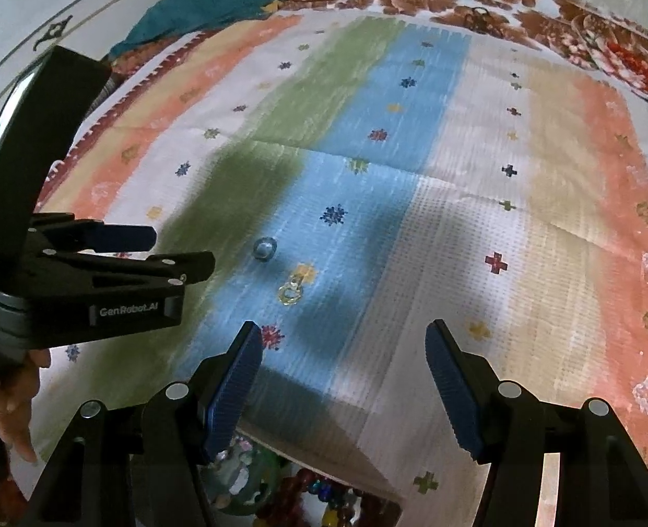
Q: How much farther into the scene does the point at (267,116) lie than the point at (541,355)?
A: 6.5 inches
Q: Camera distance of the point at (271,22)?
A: 20.5 inches
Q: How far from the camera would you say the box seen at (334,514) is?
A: 6.3 inches
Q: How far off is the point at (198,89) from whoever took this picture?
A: 16.6 inches
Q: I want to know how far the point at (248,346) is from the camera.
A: 4.2 inches
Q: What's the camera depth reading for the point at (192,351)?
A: 9.0 inches
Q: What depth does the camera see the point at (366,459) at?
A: 7.2 inches
